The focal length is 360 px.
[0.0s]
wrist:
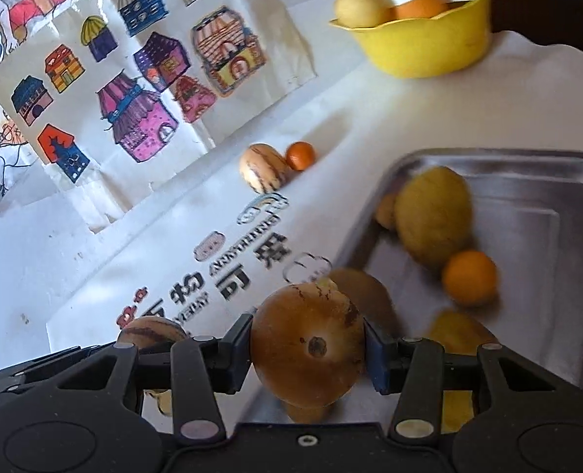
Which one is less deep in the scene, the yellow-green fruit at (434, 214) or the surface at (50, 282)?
the yellow-green fruit at (434, 214)
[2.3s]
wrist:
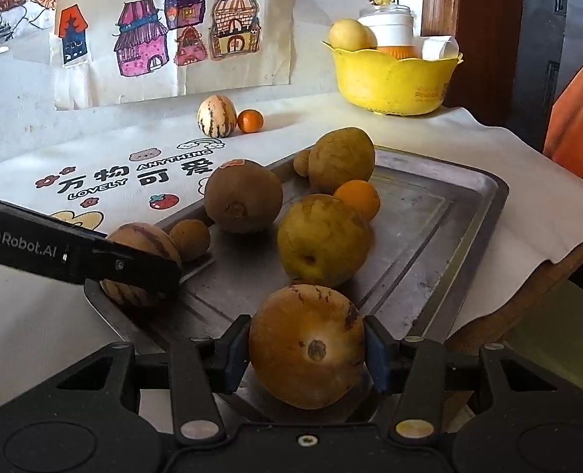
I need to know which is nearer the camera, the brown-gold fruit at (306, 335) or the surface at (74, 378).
the surface at (74, 378)
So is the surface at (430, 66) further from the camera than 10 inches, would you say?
yep
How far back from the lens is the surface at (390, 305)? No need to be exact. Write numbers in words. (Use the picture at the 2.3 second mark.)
eight inches
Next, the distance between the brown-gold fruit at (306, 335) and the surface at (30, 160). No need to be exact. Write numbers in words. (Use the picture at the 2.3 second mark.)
nineteen inches
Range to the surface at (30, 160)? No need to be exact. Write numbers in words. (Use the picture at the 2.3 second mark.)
sixteen inches
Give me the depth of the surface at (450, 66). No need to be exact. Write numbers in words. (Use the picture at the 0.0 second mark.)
fifteen inches
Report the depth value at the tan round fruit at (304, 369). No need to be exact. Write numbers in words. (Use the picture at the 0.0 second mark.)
five inches
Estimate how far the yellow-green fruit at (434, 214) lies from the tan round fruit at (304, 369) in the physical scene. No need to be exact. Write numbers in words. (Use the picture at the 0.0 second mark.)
six inches
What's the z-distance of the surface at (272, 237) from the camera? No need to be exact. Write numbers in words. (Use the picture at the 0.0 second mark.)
fourteen inches
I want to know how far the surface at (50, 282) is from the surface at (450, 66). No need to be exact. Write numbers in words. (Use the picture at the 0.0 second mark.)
twenty-four inches
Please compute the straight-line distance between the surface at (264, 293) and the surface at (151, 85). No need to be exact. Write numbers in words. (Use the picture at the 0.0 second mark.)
eleven inches
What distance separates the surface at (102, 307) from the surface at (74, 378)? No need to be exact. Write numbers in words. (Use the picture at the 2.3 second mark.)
five inches
